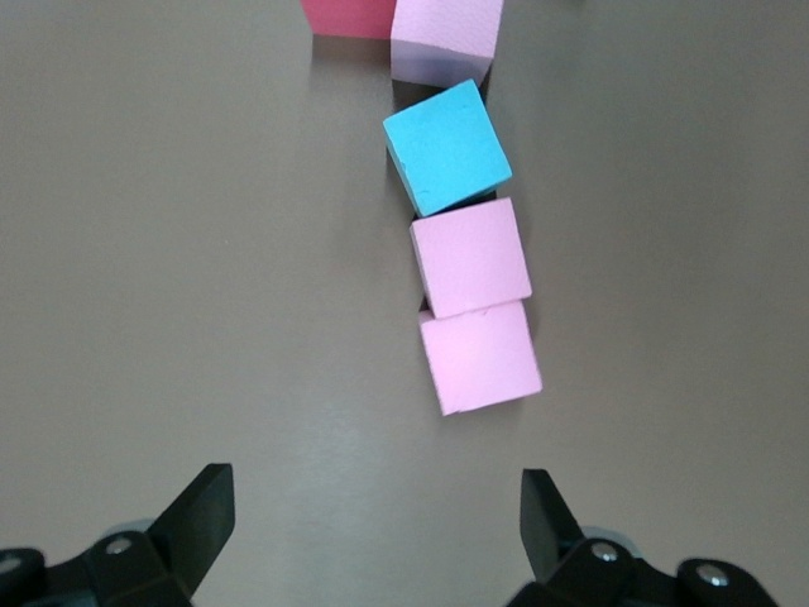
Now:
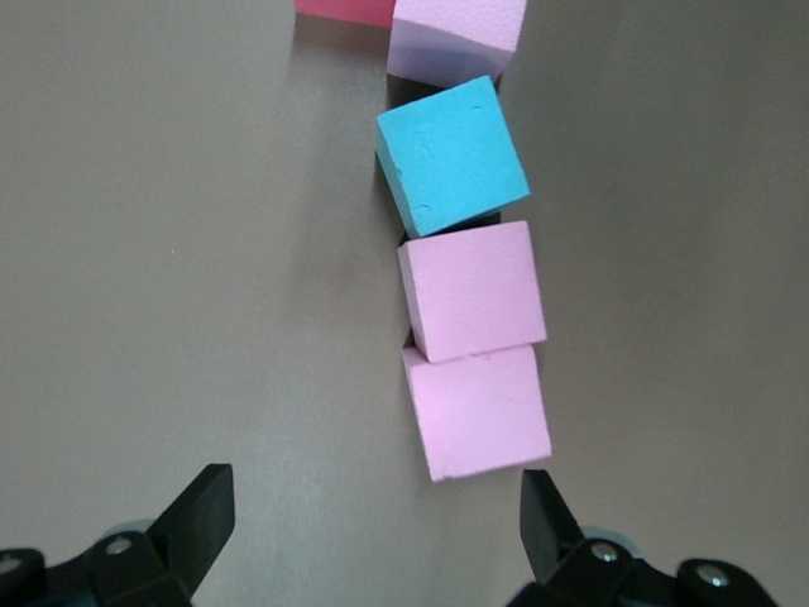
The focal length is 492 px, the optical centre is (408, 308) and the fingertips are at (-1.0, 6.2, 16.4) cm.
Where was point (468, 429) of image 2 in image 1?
[471, 371]
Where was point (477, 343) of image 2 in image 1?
[474, 301]
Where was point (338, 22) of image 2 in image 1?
[349, 39]
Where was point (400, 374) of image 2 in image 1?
[416, 330]
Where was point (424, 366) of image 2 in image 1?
[432, 321]
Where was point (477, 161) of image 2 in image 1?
[466, 151]
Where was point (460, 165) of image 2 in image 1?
[453, 155]
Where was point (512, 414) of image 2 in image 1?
[507, 358]
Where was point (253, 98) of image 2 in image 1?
[282, 109]
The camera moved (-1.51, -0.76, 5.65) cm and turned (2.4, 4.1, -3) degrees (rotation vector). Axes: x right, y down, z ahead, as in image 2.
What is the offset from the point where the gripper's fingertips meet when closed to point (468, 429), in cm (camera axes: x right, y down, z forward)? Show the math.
Match in image 1: (471, 371)
Lens distortion: small
Corrected for the turn = (471, 371) rotated by (-2.4, -4.1, 3) degrees = (432, 394)
Parallax in x = 432 - 468 = -36 px
Pixels from centre = 432 - 408 = 24 px
Depth = (focal length · move right - pixels from centre · move ahead) / parallax = (492 · (-1.51) - 24 · 5.65) / (-36) = (-742.92 - 135.6) / (-36) = -878.52 / (-36) = 24.4 cm
Right of the camera = (x - centre x) · depth / focal length = (468 - 408) · 24.4 / 492 = 3.0 cm
Down from the camera = (y - centre y) · depth / focal length = (429 - 308) · 24.4 / 492 = 6.0 cm
From the fingertips = (right, down, depth) - fingertips = (3.0, 6.0, 24.4) - (-1.0, 6.2, 16.4) = (4.0, -0.2, 8.0) cm
Between the fingers? no
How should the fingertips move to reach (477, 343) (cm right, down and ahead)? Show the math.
Match in image 1: (474, 301)
Lens distortion: small
Corrected for the turn = (474, 301) rotated by (-2.4, -4.1, 3) degrees = (438, 324)
Parallax in x = 438 - 477 = -39 px
Pixels from centre = 438 - 408 = 30 px
Depth = (focal length · move right - pixels from centre · move ahead) / parallax = (492 · (-1.51) - 30 · 5.65) / (-39) = (-742.92 - 169.5) / (-39) = -912.42 / (-39) = 23.4 cm
Right of the camera = (x - centre x) · depth / focal length = (477 - 408) · 23.4 / 492 = 3.3 cm
Down from the camera = (y - centre y) · depth / focal length = (343 - 308) · 23.4 / 492 = 1.7 cm
From the fingertips = (right, down, depth) - fingertips = (3.3, 1.7, 23.4) - (-1.0, 6.2, 16.4) = (4.3, -4.5, 7.0) cm
Between the fingers? no
